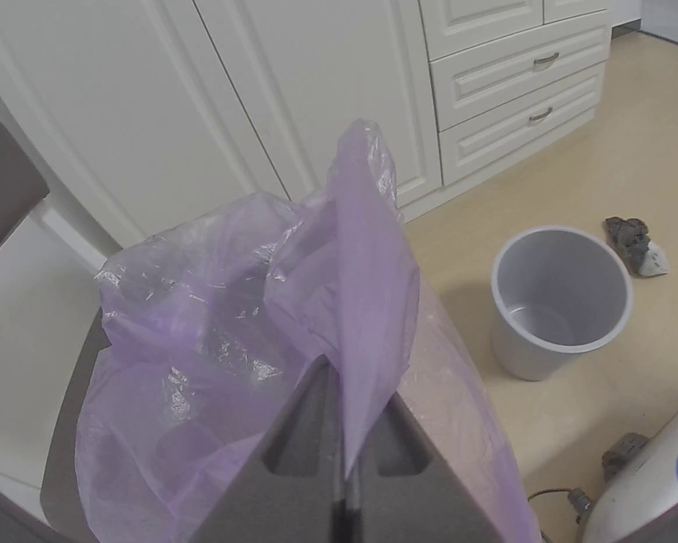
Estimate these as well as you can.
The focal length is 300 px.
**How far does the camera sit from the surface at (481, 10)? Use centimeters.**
46.6 centimeters

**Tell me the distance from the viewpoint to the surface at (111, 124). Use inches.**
16.5 inches

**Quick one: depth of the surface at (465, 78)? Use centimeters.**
58.0 centimeters

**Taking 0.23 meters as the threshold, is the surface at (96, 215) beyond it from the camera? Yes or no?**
Yes

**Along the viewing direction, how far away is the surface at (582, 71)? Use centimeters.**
66.9 centimeters

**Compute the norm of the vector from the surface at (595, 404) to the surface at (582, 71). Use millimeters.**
971 millimeters

